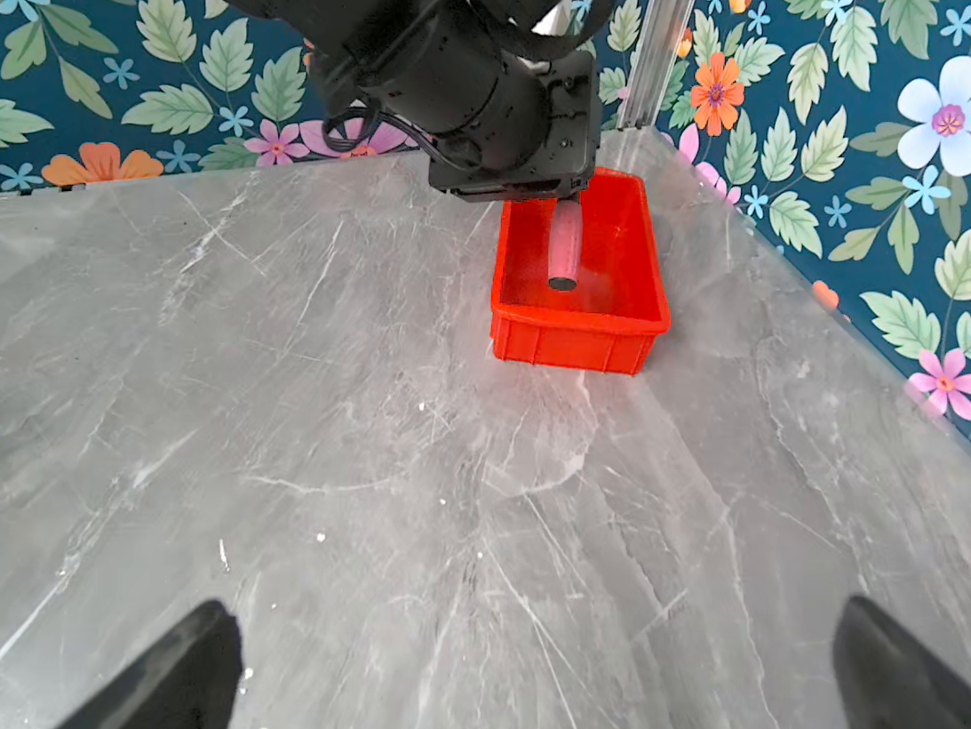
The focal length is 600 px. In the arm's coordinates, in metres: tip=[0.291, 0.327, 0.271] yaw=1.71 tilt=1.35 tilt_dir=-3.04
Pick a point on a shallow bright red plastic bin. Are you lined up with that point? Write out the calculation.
Shallow bright red plastic bin: at (594, 324)
Spot straight below the gripper: below the picture
Error right in the picture ≈ 0.090 m
Error up in the picture ≈ 0.280 m
Picture right, in the arm's axes = (cos(yaw), sin(yaw)) = (cos(1.71), sin(1.71)) = (-0.139, 0.990)
Picture up, in the arm's axes = (-sin(yaw), cos(yaw)) = (-0.990, -0.139)
Move = error right × picture right + error up × picture up = 0.090 × (-0.139, 0.990) + 0.280 × (-0.990, -0.139) = (-0.290, 0.050) m
Target = tip + move = (0.291, 0.327) + (-0.290, 0.050) = (0.001, 0.377) m
Length of the move = √((-0.290)² + 0.050²) = 0.294 m
Lined up (within 0.02 m)? 0.294 ≥ 0.02, so no
